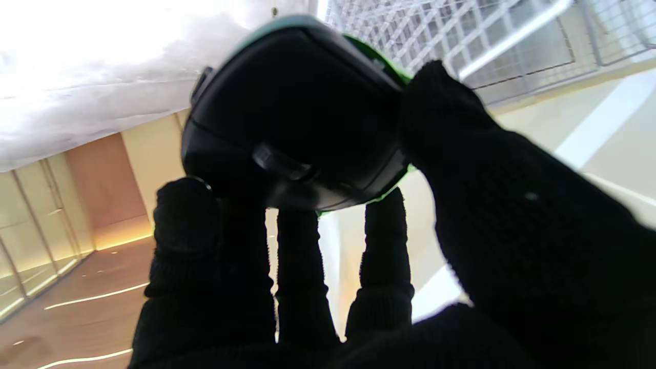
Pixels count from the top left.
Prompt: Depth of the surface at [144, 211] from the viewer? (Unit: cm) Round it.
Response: About 57 cm.

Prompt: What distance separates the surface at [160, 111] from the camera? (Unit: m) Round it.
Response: Approximately 0.51 m.

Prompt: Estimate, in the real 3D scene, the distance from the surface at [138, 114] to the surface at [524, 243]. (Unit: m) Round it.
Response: Roughly 0.58 m in a straight line.

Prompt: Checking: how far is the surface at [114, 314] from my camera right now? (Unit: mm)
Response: Maybe 572 mm.

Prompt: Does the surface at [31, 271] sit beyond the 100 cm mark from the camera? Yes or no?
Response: no

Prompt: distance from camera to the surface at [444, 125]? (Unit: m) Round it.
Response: 0.07 m, roughly.

